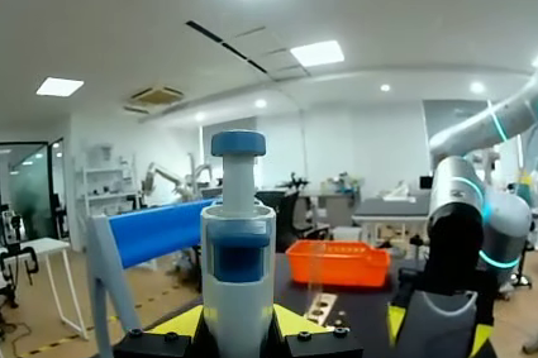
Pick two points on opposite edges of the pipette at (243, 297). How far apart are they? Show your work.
True size ≈ 2.1 cm
Edges: (203, 297), (272, 297)
Apparent size = 272 − 203 = 69 px
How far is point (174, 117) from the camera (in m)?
5.280
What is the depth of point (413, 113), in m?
4.257
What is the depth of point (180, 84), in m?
3.822
